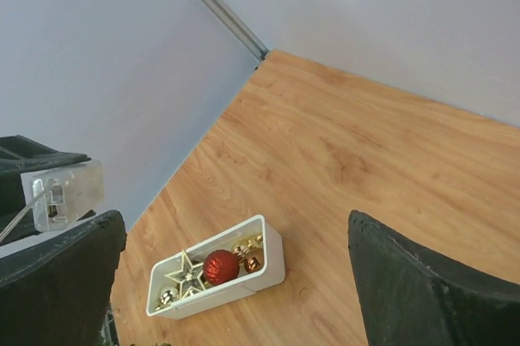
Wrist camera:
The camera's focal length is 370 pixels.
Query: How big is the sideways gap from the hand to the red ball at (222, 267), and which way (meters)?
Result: left 0.032m
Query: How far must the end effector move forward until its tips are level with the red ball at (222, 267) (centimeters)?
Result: 16.7cm
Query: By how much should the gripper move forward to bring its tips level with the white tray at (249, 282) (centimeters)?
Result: 14.3cm
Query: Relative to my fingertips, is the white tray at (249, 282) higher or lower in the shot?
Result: lower
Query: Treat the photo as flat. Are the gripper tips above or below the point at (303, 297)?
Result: above
